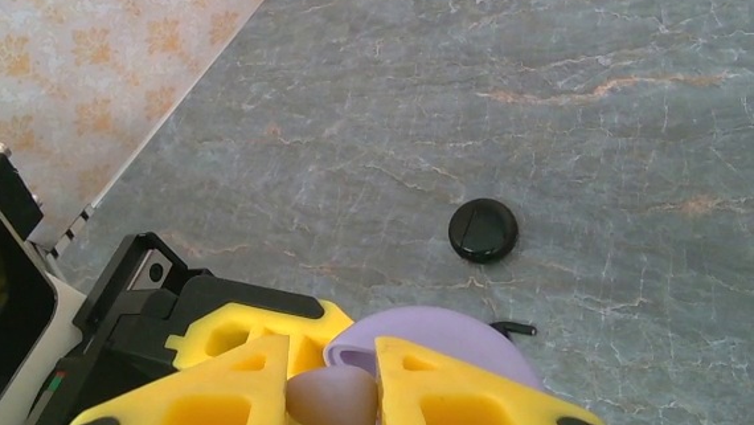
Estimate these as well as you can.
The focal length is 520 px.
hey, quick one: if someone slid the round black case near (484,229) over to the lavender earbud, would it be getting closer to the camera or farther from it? Closer
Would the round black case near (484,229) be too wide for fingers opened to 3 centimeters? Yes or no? Yes
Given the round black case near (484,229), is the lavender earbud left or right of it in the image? Left
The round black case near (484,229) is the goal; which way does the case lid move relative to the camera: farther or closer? Farther
